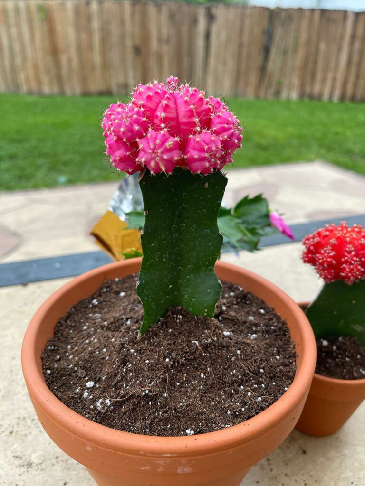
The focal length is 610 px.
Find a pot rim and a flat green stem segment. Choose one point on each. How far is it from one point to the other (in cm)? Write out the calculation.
Pot rim: at (165, 442), depth ≈ 27.1 cm
Flat green stem segment: at (180, 243), depth ≈ 32.2 cm
Gap in the image plane ≈ 8.9 cm
Depth gap = 32.2 − 27.1 = 5.1 cm
Straight-line distance = √(gap in the image plane² + depth gap²) = √(8.9² + 5.1²) = 10.3 cm
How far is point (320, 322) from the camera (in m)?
0.38
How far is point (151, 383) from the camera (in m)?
0.31
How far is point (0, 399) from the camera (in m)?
0.40
